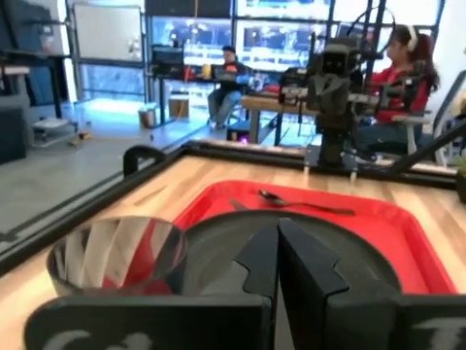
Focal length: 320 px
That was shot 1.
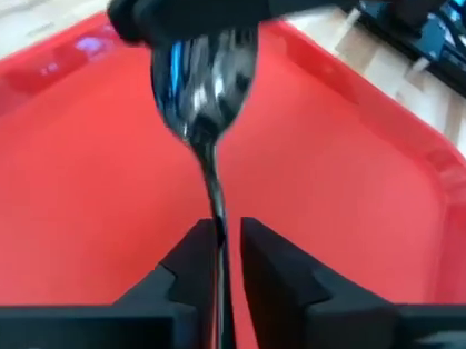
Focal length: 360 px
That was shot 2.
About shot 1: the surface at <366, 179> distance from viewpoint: 0.7 metres
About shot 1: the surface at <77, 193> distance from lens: 2.5 metres
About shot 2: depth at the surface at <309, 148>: 0.3 metres
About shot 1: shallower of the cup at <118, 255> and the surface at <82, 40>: The cup at <118, 255>
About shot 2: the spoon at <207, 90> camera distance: 0.1 metres
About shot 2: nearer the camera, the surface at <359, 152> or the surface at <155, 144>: The surface at <155, 144>
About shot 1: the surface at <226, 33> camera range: 4.1 metres
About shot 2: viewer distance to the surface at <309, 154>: 0.3 metres
